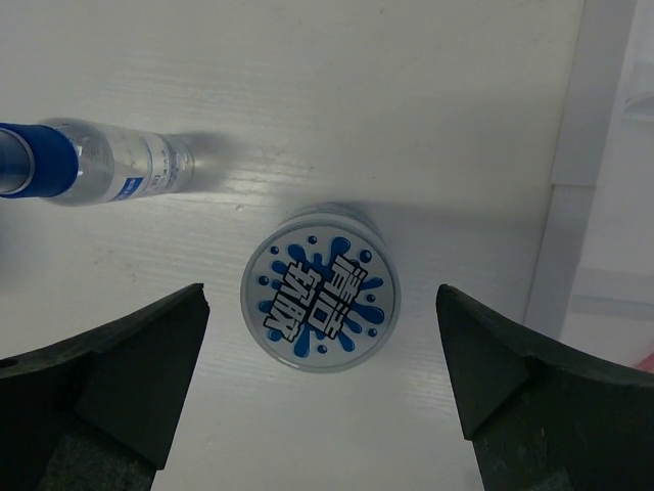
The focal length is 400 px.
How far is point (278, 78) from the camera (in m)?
0.210
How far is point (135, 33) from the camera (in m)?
0.207
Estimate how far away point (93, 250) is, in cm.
22.8
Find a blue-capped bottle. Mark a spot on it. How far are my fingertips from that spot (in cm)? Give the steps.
Where the fingertips would meet: at (320, 294), depth ≈ 14.9 cm
Blue-capped bottle: at (68, 163), depth ≈ 12.7 cm
Ahead = object depth − fingertip depth = 12.7 − 14.9 = -2.2 cm
Right of the fingertips ≈ -8.0 cm
Down from the fingertips ≈ -4.5 cm
Distance = √(ahead² + right² + down²) = √((-2.2)² + (-8.0)² + (-4.5)²) = 9.4 cm
